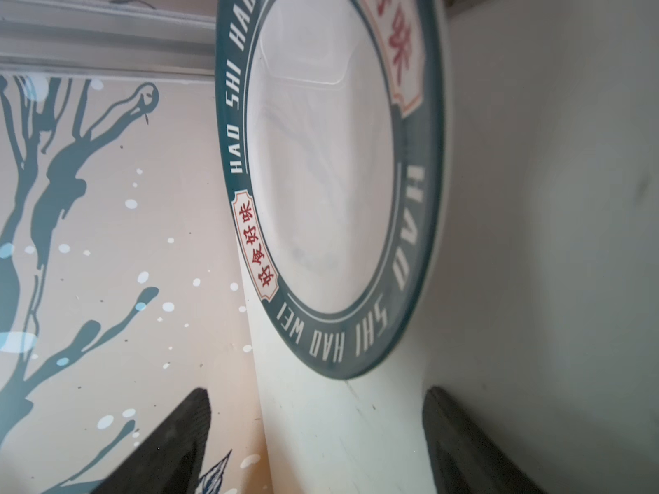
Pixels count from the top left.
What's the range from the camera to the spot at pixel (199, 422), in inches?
Estimated at 3.3 inches.

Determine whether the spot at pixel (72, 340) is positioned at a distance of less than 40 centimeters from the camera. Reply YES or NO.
YES

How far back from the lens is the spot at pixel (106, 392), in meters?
Depth: 0.273 meters.

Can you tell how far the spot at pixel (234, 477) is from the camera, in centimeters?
It's roughly 38.0 centimeters from the lens.

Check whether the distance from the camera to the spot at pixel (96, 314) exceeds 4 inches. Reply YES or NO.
YES

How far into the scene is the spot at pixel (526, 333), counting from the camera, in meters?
Its depth is about 0.068 meters.

